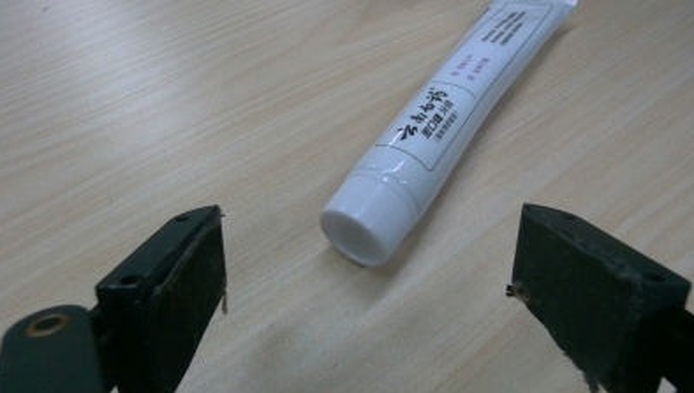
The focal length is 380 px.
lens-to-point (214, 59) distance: 21.0 centimeters.
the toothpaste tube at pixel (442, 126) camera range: 14.1 centimeters.
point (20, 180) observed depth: 16.0 centimeters.
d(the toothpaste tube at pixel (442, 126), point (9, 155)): 18.9 centimeters.
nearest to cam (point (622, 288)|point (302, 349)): Point (622, 288).
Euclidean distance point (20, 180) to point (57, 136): 2.7 centimeters.
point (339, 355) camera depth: 12.0 centimeters.
